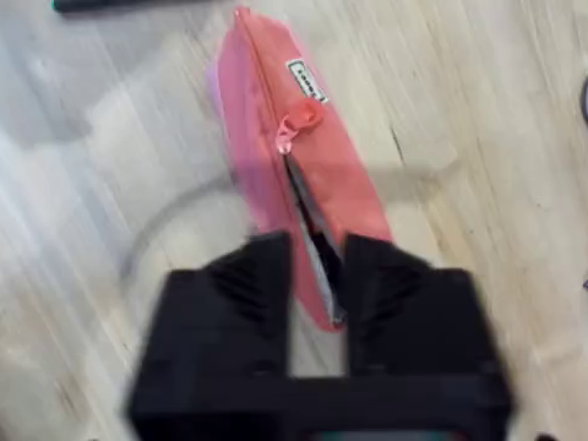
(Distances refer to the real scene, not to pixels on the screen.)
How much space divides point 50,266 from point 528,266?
401mm

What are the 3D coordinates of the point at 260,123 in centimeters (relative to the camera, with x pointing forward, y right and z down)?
(27.2, -2.0, -5.9)

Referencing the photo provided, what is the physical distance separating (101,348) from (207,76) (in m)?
0.237

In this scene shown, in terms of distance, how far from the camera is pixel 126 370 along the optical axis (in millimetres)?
381

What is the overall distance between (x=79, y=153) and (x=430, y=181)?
0.283m

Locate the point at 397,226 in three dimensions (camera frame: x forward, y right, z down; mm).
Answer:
(377, 88, 5)

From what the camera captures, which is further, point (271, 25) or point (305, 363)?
point (305, 363)

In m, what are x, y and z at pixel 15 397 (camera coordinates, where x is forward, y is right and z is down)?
(0.379, -0.227, 0.145)

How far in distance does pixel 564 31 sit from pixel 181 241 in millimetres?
362

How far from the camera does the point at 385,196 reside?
37.3 cm

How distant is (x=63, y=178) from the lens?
0.357m

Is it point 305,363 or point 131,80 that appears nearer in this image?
point 131,80

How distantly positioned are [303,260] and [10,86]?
10.21 inches

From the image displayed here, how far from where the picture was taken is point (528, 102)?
369 millimetres

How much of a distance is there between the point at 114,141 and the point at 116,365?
0.184m

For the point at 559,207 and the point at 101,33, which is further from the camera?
the point at 559,207

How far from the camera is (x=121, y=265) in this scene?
369 millimetres

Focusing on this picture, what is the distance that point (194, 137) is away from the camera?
0.358 m

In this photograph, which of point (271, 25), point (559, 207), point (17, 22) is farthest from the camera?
point (559, 207)

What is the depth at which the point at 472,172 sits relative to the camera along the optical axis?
374 millimetres

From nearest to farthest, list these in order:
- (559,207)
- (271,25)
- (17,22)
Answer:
(271,25) → (17,22) → (559,207)

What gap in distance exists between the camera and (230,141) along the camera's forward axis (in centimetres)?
32.0

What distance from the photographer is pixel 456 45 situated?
14.14 inches
